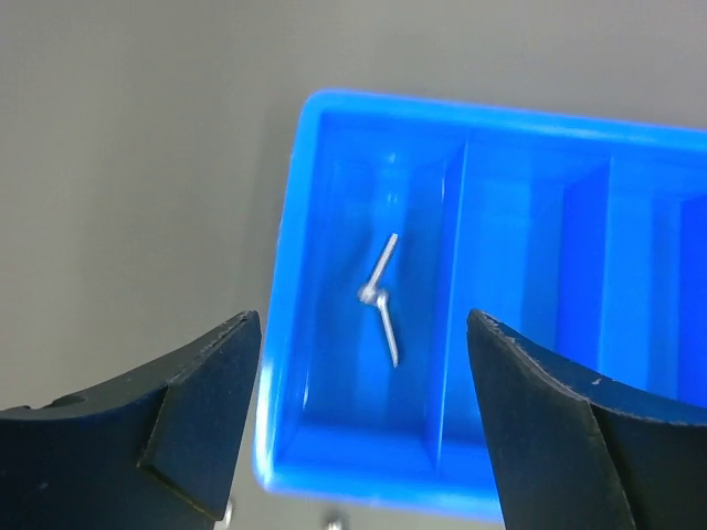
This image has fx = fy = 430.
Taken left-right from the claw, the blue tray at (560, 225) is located fourteen centimetres right.
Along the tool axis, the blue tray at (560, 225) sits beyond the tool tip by thirteen centimetres.
